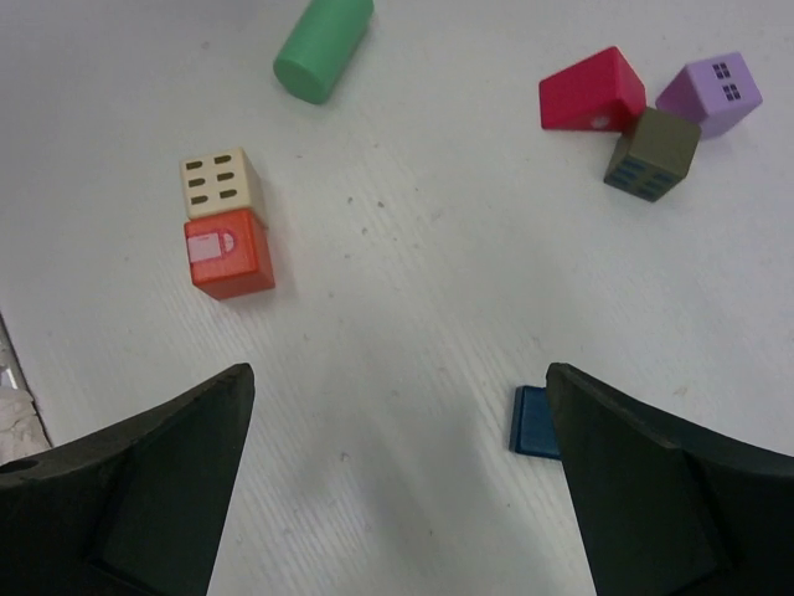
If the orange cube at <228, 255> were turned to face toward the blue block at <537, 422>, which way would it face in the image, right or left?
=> right
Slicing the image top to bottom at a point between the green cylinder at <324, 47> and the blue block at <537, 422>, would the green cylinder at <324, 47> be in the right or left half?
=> left
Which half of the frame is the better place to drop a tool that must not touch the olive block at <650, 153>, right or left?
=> left
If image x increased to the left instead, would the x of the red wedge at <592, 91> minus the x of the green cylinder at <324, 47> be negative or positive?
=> negative
